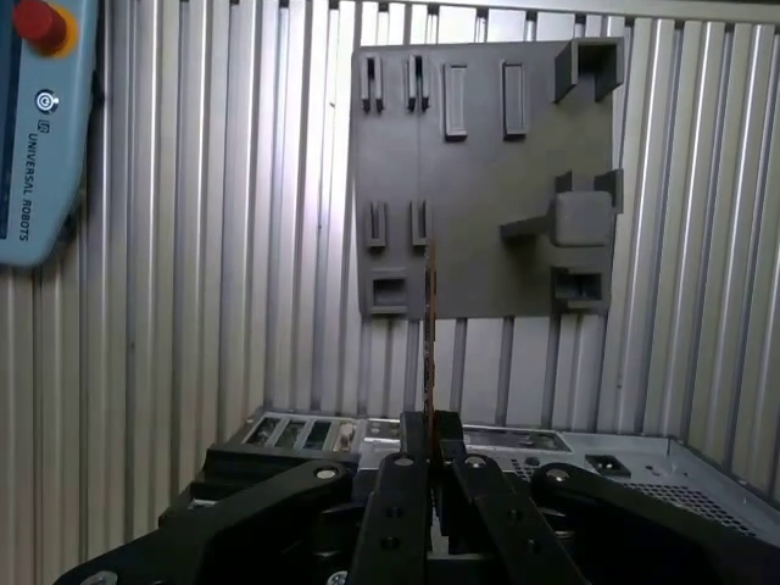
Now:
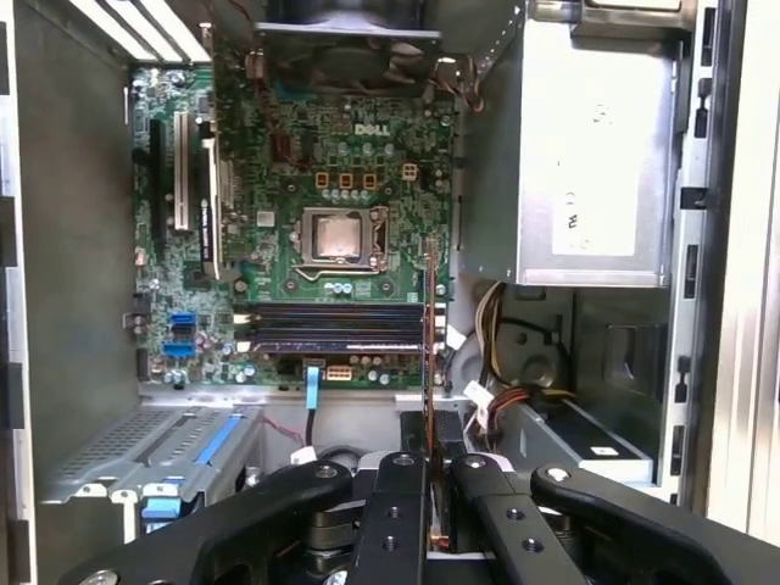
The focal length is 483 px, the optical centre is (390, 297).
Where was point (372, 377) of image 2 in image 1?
out of view
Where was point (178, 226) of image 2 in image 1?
hidden
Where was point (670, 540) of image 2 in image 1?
on the gripper
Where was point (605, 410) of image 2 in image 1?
out of view
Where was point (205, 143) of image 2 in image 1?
hidden
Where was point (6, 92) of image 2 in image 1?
out of view
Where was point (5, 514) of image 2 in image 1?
out of view
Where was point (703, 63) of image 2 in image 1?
out of view
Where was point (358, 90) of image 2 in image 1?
hidden
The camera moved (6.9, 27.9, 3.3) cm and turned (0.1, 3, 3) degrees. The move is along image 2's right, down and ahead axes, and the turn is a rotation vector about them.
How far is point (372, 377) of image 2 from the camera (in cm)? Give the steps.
In image 1: out of view, so can't triangulate
Depth ~ 38.1 cm
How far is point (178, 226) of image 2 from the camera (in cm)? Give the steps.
In image 1: hidden, so can't triangulate
Depth ~ 35.6 cm
